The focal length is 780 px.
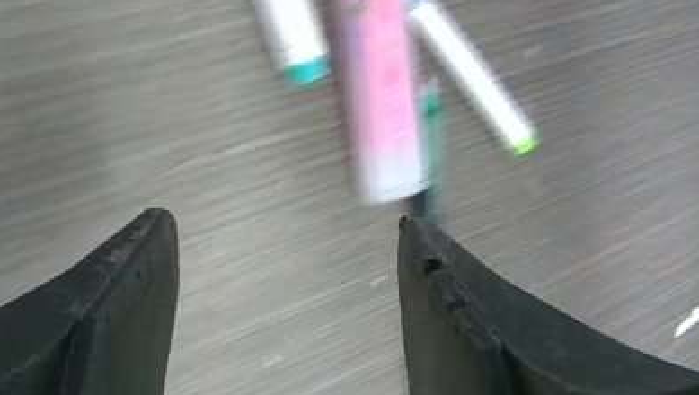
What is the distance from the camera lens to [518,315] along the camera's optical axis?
0.10 m

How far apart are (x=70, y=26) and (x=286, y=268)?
3.82 inches

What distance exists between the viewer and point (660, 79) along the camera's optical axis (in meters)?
0.33

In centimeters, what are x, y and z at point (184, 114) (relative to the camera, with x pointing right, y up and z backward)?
(-4.7, 2.4, -21.5)

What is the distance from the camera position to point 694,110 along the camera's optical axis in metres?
0.35

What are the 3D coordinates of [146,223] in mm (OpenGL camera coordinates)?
(-37, -5, -139)

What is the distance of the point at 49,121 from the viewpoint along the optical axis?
19.4 centimetres

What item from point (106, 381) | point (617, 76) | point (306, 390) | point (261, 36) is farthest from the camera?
point (617, 76)

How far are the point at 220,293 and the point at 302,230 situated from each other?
3.2cm

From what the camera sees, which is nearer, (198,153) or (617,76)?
(198,153)

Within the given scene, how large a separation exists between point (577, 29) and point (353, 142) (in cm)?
11.3

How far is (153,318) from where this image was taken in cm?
12.5

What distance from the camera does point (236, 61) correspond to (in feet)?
0.73

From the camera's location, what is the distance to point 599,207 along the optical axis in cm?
32.3

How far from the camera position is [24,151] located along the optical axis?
0.629 feet

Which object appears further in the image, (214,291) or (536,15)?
(536,15)

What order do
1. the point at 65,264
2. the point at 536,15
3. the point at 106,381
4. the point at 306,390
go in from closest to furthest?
the point at 106,381
the point at 65,264
the point at 306,390
the point at 536,15

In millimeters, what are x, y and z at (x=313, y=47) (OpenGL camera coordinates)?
(-11, 44, -224)

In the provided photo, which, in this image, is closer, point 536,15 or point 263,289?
point 263,289

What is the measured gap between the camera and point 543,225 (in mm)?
306

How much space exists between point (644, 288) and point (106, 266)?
0.29 m

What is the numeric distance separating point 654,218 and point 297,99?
0.619 ft

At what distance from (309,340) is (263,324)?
0.02 metres
